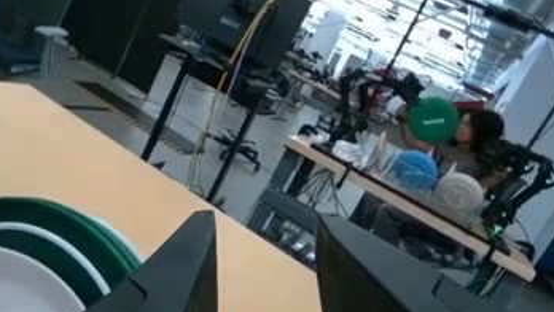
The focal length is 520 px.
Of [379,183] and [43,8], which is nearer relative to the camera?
[379,183]

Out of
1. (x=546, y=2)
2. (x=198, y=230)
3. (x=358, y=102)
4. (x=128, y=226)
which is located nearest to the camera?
(x=198, y=230)

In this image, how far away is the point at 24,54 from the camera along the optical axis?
2.993 metres

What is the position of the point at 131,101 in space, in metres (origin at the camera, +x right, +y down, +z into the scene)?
(-1.410, -0.530, 4.834)

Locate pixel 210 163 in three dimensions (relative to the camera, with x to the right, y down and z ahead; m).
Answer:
(-0.449, 0.047, 3.413)

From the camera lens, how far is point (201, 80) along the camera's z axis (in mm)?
2905

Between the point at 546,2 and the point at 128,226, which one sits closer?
the point at 128,226

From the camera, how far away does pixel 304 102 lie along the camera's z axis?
491.4 centimetres

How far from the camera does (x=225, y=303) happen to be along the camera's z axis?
895 mm

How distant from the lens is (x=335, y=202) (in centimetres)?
308.2

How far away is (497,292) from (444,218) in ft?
1.351

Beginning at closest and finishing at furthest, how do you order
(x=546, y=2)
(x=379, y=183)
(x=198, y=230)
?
(x=198, y=230) → (x=379, y=183) → (x=546, y=2)

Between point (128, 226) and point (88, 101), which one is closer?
point (128, 226)

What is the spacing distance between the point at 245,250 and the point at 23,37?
2.600 meters

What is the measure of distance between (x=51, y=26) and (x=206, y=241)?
11.150ft

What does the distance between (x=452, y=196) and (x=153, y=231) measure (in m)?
1.658

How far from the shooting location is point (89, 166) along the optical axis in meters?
1.144

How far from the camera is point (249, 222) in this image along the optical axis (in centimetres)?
274.1

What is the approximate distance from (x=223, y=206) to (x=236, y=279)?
7.677 feet

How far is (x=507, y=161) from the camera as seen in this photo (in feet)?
8.645

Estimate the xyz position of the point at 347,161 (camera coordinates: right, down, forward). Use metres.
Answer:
(0.327, 0.026, 2.493)

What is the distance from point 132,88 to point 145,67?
259 mm

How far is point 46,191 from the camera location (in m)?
0.932
